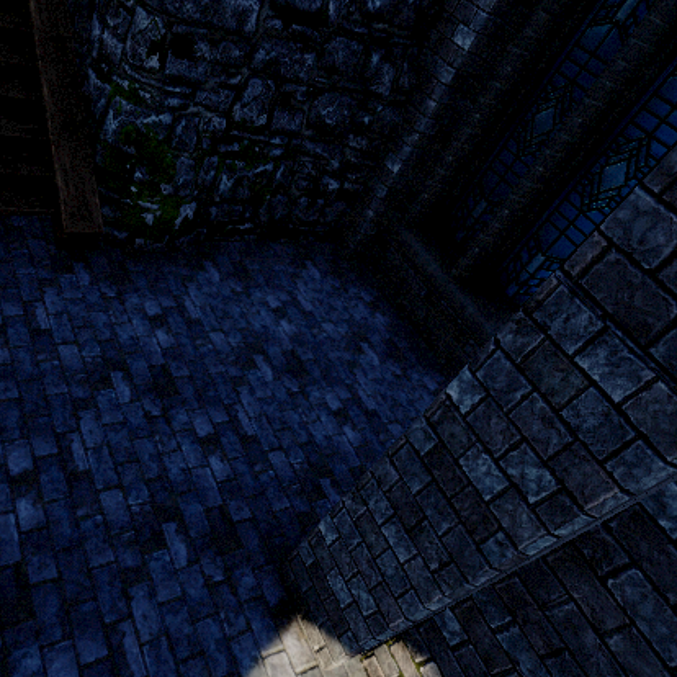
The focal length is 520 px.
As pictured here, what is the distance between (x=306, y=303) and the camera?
6.49m

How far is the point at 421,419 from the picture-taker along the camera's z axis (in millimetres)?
2735

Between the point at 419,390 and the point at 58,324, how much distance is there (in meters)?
3.98

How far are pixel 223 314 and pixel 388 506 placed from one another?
3.34m

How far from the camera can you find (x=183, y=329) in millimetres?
5247

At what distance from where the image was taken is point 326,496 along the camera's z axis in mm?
4629

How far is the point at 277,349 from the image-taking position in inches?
223

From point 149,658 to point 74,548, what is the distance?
883 millimetres

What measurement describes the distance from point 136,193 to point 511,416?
4552 mm

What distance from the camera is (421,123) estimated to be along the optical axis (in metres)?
6.47

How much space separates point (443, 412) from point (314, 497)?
2318 mm

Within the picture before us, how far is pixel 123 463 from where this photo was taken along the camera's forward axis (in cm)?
394

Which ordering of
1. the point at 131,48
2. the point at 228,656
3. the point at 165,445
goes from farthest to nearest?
the point at 131,48
the point at 165,445
the point at 228,656

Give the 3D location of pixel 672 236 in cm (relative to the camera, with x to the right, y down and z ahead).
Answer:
(106, -32, 188)

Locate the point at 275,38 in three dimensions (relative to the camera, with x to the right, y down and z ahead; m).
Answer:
(-0.66, -2.96, 5.28)

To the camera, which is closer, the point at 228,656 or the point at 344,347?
the point at 228,656

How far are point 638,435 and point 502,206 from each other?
4.35m

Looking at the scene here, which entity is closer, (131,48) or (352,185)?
(131,48)

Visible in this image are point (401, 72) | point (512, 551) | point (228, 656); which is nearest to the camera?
point (512, 551)

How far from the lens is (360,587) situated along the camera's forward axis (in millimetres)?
3210

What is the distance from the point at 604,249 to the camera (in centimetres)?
204

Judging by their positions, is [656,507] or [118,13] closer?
[656,507]

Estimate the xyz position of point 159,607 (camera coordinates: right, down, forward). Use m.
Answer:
(-1.23, 1.84, 3.36)
